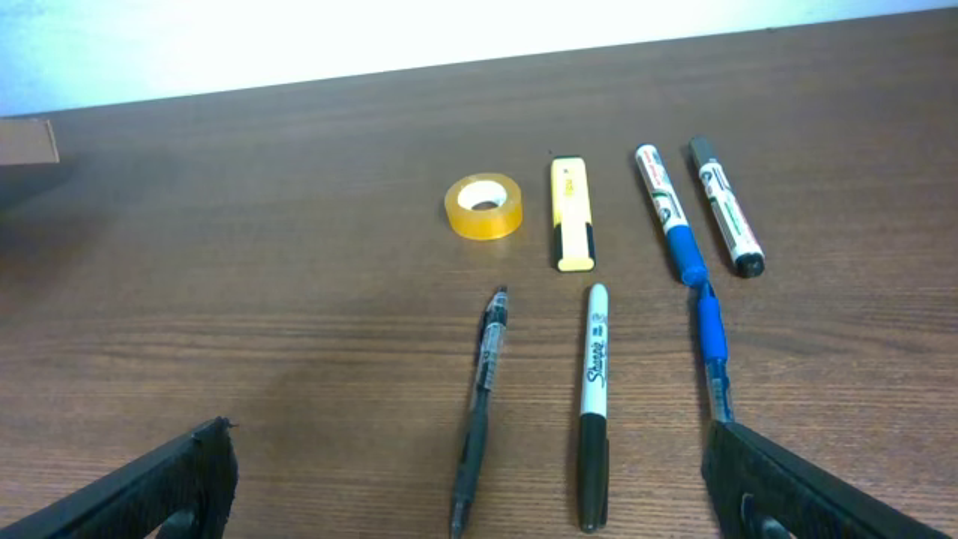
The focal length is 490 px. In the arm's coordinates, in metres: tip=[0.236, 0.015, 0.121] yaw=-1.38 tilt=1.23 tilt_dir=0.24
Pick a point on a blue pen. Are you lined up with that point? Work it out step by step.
Blue pen: at (680, 238)
Spot straight below the gripper: below the picture
Offset right in the picture: about 0.109 m
Offset up in the picture: about 0.182 m
Picture right, in the arm's axes = (cos(yaw), sin(yaw)) = (cos(-1.38), sin(-1.38)) = (0.190, -0.982)
Picture up, in the arm's axes = (-sin(yaw), cos(yaw)) = (0.982, 0.190)
Move = offset right * picture right + offset up * picture up = 0.109 * (0.190, -0.982) + 0.182 * (0.982, 0.190) = (0.199, -0.072) m
Goal = tip + move = (0.236, 0.015) + (0.199, -0.072) = (0.435, -0.057) m
Distance to move = sqrt(0.199^2 + (-0.072)^2) = 0.212 m
Lined up (within 0.02 m)? 0.212 >= 0.02, so no
